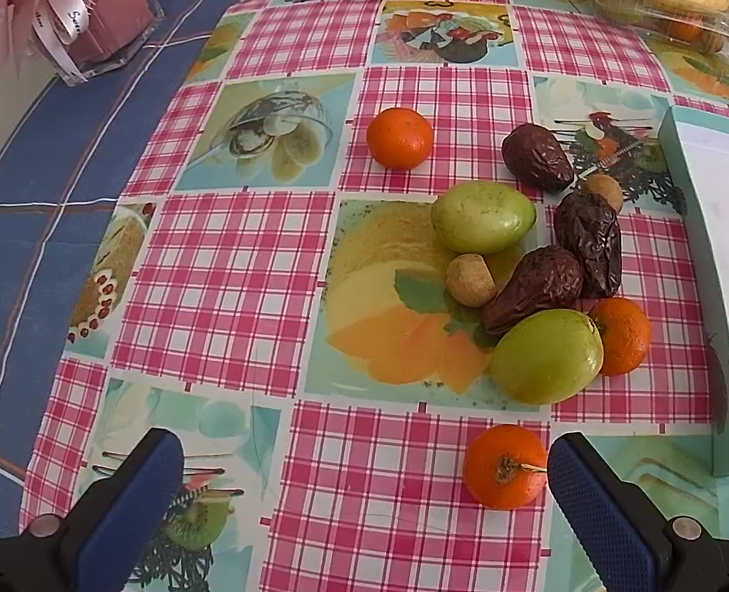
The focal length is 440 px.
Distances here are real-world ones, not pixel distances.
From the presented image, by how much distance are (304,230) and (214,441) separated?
0.125 m

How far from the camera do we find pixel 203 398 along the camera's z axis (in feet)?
0.691

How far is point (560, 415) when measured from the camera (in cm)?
18.3

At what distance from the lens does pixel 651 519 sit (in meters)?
0.063

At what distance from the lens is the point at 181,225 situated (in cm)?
26.2

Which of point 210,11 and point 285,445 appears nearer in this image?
point 285,445

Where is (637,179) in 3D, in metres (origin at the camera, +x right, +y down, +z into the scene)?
(0.172, -0.074, 0.231)

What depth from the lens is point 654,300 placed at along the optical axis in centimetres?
19.8

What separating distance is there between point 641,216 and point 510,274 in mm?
97

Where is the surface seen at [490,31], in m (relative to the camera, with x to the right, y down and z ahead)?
(0.104, -0.218, 0.303)

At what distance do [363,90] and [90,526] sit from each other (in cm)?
30.2

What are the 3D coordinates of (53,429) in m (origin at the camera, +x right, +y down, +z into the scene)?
(-0.192, 0.082, 0.211)

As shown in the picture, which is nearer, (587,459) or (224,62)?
(587,459)

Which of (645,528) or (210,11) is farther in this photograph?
(210,11)

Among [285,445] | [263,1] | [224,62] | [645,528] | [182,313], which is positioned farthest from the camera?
[263,1]

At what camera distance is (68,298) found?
0.254 m

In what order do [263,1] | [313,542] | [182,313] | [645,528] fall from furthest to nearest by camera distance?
[263,1], [182,313], [313,542], [645,528]

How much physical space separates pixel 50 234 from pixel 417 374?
0.304 meters

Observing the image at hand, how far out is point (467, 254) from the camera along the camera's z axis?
20.5 cm

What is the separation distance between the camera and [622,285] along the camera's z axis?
0.205 metres

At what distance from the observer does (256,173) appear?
27.1 cm

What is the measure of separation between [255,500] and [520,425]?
4.98 inches

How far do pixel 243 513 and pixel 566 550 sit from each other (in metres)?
0.147
